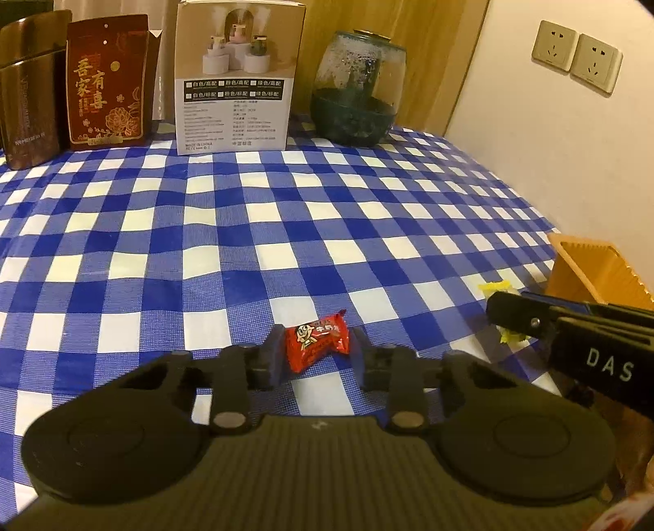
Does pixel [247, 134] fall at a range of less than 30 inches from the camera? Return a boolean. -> True
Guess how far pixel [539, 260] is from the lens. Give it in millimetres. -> Around 303 millimetres.
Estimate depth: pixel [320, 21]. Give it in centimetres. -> Around 36.5 centimetres.
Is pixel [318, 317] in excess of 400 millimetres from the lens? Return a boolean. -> False
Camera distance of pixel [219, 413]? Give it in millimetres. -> Around 62 millimetres.
